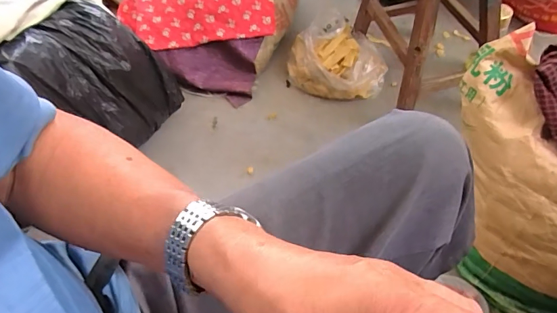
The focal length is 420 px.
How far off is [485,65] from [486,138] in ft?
0.390

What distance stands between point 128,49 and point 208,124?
0.274m

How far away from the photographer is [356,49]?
1.093 meters

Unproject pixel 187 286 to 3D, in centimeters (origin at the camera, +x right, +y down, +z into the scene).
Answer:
(-5.4, 7.8, 25.0)

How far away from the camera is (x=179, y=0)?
114.0 cm

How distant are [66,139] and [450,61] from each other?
121.5 cm

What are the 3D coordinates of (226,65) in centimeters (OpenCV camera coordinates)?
(-14.7, -25.9, 118.1)

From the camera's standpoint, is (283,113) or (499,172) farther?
(283,113)

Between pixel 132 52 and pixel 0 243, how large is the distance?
2.533 feet

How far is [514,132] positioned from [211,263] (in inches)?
22.87

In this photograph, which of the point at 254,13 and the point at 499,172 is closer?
the point at 499,172

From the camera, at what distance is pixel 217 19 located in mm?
1103

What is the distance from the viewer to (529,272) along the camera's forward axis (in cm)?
67.5

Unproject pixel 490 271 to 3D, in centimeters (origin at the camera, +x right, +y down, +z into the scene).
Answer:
(37.3, 20.3, 72.0)

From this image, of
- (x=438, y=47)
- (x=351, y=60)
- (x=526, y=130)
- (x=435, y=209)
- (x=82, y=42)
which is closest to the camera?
(x=435, y=209)

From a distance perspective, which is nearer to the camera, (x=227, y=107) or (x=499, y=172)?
(x=499, y=172)

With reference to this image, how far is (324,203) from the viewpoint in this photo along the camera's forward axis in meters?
0.368

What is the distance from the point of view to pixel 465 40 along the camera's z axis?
125.4 cm

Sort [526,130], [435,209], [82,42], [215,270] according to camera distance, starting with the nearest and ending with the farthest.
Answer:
[215,270] < [435,209] < [526,130] < [82,42]

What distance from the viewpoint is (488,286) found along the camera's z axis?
0.735 metres

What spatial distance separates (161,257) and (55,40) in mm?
733

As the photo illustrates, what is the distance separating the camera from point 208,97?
117.2 centimetres

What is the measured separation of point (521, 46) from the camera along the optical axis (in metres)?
0.635
